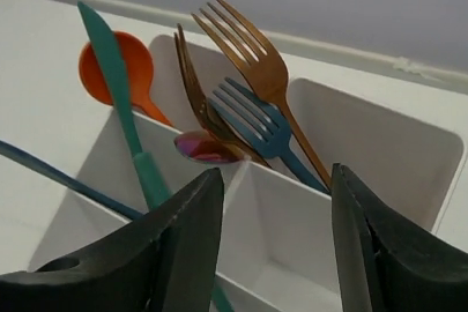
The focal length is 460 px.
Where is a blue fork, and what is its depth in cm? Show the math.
Pixel: (260, 124)
Edge pixels: (259, 153), (288, 124)
Span in the image = sqrt((288 - 259)^2 + (153 - 124)^2) = 41 px
Physical span ≈ 2.2 cm
Distance = focal length * physical span / span in the image = 460 * 2.2 / 41 = 24.7 cm
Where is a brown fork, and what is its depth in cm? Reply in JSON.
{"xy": [255, 57], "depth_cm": 22.6}
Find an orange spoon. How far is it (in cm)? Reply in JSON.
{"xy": [136, 57], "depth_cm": 26.7}
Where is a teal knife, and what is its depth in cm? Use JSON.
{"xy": [103, 41], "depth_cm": 24.8}
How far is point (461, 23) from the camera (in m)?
0.413
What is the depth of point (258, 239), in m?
0.265
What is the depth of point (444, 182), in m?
0.216
